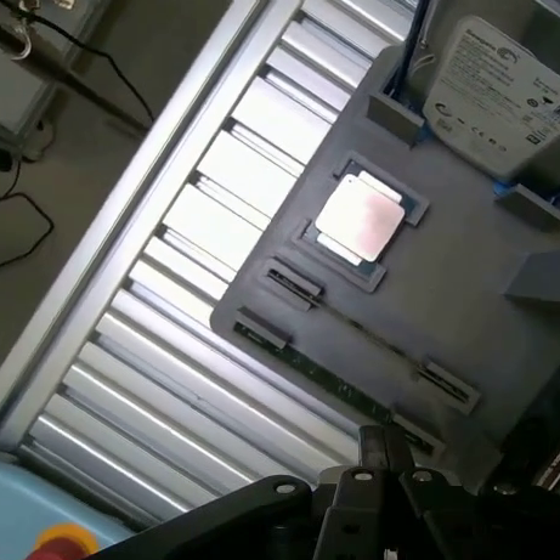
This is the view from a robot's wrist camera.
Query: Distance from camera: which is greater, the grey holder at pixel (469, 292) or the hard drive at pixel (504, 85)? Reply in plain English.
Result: Out of the grey holder at pixel (469, 292) and the hard drive at pixel (504, 85), the one further from the camera is the grey holder.
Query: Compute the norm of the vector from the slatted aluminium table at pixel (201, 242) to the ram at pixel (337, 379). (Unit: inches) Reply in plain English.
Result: The segment joining the slatted aluminium table at pixel (201, 242) and the ram at pixel (337, 379) has a length of 5 in.
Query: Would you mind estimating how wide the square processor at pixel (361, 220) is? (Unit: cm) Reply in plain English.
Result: The square processor at pixel (361, 220) has a width of 4 cm.
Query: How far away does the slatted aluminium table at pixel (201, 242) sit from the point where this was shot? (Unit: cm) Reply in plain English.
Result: The z-distance from the camera to the slatted aluminium table at pixel (201, 242) is 30 cm.
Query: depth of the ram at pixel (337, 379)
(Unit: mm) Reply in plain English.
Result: The ram at pixel (337, 379) appears at a camera distance of 291 mm.
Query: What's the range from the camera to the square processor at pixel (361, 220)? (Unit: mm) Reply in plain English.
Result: The distance between the lens and the square processor at pixel (361, 220) is 277 mm.
